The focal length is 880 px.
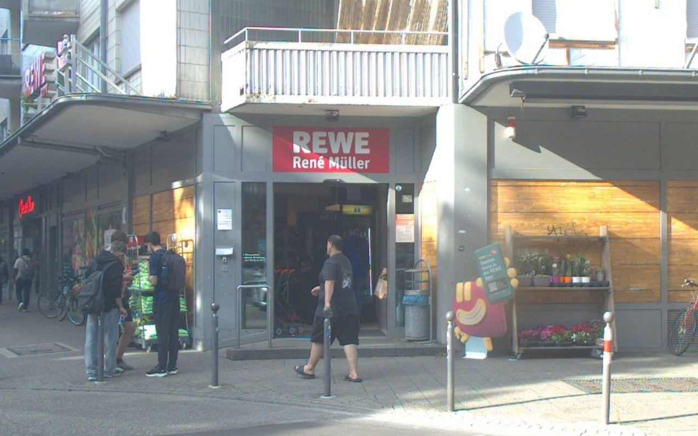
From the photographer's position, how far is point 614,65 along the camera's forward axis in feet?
42.8

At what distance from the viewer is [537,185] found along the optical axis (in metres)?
12.8

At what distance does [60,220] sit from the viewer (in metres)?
23.6

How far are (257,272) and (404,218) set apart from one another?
2413 millimetres

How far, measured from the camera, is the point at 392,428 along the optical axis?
7.86 metres

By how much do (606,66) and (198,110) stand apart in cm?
613

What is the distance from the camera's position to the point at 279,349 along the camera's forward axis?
40.8 ft

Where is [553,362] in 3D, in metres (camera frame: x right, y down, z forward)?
(2.74, 1.84, 11.62)

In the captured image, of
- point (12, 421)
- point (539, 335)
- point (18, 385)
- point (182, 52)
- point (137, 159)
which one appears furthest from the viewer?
point (137, 159)

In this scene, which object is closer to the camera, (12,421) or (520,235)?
(12,421)

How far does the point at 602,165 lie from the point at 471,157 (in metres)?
1.98

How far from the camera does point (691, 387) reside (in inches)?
374

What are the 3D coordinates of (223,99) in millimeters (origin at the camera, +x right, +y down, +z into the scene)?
(-1929, -1733, 13692)

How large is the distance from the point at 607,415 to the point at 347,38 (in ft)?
23.6

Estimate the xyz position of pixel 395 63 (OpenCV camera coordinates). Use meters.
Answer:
(0.69, -2.17, 12.98)

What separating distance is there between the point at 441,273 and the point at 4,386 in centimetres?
606

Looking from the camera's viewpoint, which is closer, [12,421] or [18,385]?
[12,421]

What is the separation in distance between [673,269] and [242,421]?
7500mm

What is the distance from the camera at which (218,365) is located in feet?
39.3

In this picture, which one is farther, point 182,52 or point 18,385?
point 182,52

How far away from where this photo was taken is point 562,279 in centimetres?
1236

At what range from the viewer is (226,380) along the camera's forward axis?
10628 mm

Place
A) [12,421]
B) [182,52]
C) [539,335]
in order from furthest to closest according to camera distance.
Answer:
[182,52]
[539,335]
[12,421]
